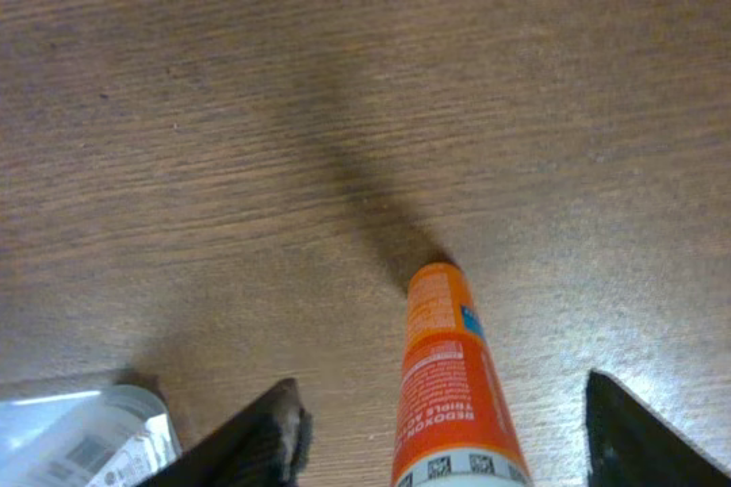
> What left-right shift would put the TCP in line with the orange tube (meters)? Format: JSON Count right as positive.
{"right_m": 0.006}
